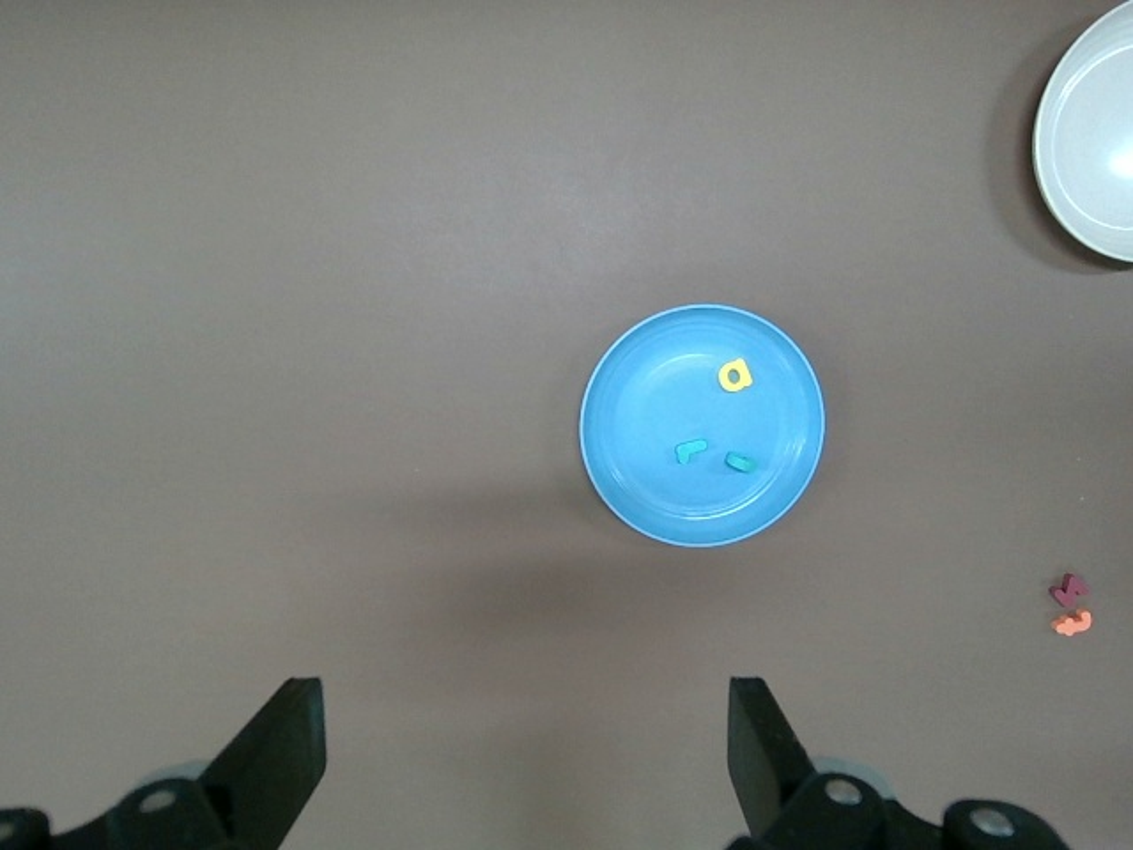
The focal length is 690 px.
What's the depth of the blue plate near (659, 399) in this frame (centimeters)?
about 56.4 centimetres
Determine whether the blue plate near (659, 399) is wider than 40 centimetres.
no
